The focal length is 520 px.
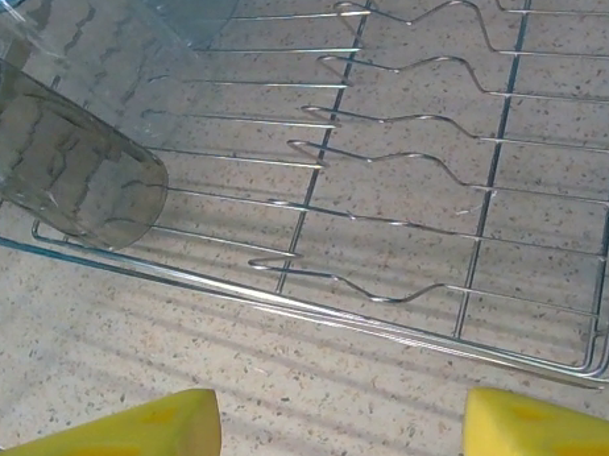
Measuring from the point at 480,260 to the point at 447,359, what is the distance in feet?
0.200

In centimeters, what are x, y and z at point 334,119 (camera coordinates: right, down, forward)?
(2.2, -7.9, 37.3)

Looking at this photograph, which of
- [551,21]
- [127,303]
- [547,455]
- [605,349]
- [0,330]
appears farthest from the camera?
[0,330]

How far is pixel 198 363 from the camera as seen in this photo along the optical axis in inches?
13.85

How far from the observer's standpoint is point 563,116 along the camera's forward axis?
30.8cm

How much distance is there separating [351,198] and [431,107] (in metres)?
0.083

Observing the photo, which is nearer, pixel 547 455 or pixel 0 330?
pixel 547 455

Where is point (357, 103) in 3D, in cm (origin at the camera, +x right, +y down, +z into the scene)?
(3.9, -9.0, 37.1)

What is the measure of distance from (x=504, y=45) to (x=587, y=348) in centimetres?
20.5

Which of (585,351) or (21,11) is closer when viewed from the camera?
(585,351)

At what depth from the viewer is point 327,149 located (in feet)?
1.200

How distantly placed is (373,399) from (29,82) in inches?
10.34

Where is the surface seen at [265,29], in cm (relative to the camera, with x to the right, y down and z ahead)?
(-3.2, -16.6, 43.1)

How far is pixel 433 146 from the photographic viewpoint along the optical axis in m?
0.336

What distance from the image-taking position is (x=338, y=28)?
40.1 cm

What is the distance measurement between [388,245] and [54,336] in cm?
27.0

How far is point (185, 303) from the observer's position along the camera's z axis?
37.1 centimetres

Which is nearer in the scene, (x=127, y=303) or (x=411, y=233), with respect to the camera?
(x=411, y=233)

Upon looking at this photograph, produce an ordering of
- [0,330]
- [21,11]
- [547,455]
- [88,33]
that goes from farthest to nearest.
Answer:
[0,330]
[88,33]
[21,11]
[547,455]

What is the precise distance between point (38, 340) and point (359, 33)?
0.343 m

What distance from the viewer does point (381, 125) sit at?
0.357m

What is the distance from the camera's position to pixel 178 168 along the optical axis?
1.368ft

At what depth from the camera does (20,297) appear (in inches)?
17.24
